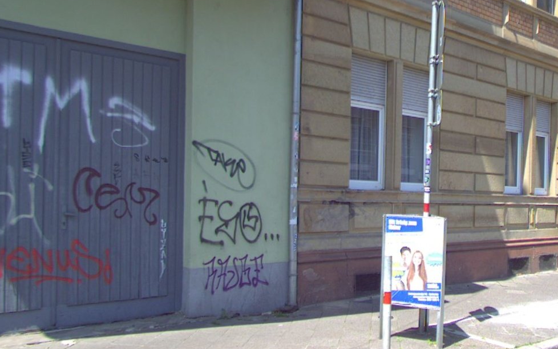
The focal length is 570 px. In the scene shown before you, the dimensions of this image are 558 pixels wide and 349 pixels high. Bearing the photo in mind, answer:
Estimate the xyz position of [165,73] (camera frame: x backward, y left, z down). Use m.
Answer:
(-6.53, 1.23, -1.07)

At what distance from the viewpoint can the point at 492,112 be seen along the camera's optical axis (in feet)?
32.0

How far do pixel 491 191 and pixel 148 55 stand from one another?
6359 millimetres

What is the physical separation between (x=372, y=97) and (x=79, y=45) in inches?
162

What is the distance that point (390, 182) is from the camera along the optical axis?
8.37m

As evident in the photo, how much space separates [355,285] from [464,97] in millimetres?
3764

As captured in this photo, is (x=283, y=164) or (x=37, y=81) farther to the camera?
(x=283, y=164)

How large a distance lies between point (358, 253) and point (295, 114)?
2100 mm

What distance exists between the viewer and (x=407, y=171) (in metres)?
9.40

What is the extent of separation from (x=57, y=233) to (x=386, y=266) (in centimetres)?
331

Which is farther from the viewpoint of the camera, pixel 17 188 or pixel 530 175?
pixel 530 175

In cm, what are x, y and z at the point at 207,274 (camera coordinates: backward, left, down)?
(-653, 80, 110)

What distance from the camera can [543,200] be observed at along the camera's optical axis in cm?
1076

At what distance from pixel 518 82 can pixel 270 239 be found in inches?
241

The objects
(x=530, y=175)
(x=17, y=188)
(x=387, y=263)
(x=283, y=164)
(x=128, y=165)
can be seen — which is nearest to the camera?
(x=387, y=263)

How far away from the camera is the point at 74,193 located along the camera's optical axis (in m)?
5.96

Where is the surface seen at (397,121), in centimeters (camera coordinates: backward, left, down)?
(-838, -179, -76)

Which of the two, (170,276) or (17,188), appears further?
(170,276)

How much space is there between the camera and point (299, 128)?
7.35 metres

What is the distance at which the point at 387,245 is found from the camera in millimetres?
5721

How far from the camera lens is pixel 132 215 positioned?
6.27 m

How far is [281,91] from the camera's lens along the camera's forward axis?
23.6 ft

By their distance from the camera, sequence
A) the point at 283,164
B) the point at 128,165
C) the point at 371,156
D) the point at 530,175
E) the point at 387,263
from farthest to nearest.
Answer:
the point at 530,175
the point at 371,156
the point at 283,164
the point at 128,165
the point at 387,263
